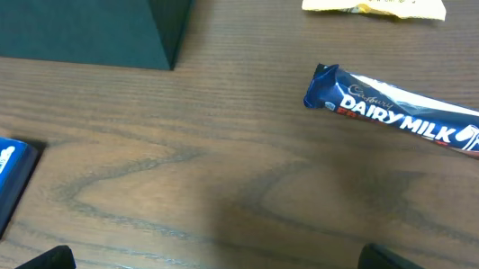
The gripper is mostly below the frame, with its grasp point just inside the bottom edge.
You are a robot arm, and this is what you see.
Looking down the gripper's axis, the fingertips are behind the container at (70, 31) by seventeen centimetres.
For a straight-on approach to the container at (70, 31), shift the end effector eleven centimetres left and seven centimetres up.
